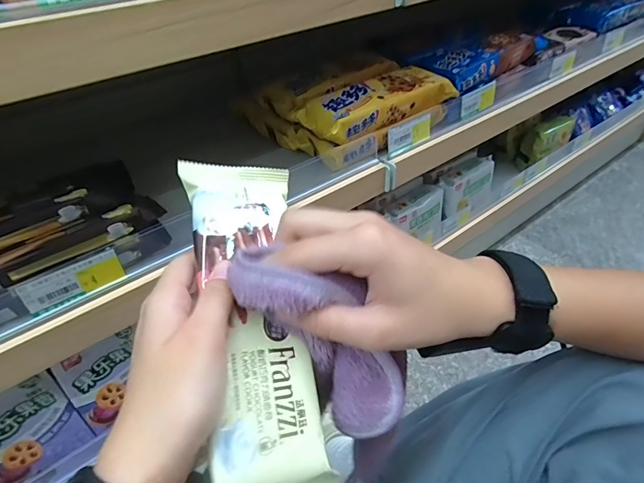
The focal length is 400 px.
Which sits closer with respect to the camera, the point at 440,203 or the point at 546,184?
the point at 440,203

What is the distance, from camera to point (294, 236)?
0.767 ft

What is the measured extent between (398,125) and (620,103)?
96.7 cm

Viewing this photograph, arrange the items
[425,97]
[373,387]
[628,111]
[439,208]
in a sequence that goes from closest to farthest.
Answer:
[373,387] < [425,97] < [439,208] < [628,111]

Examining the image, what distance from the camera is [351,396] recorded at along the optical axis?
245mm

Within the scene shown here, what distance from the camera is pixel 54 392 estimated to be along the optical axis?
0.442m

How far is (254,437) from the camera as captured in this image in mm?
210

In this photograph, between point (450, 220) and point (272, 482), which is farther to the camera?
point (450, 220)

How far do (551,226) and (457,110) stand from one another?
61.9cm

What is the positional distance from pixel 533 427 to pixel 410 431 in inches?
6.67

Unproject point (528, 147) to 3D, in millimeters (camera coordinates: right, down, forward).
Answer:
(465, -211, 909)

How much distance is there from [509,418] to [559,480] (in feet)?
0.181

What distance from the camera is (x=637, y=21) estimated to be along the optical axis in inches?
34.52

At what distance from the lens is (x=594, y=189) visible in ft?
3.810

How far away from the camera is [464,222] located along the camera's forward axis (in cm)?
78.0

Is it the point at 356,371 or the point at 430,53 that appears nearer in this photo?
the point at 356,371

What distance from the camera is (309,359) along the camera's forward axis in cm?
24.3

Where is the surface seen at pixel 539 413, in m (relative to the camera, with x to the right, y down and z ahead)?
(0.157, 0.125, 0.292)

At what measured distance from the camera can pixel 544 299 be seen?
21.9cm

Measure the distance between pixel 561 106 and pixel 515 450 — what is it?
92.4cm

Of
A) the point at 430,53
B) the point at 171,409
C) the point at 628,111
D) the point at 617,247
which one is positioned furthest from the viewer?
the point at 628,111

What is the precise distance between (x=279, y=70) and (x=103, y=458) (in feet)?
2.355

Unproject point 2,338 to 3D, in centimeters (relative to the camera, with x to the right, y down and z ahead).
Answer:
(-27.1, 8.2, 34.2)
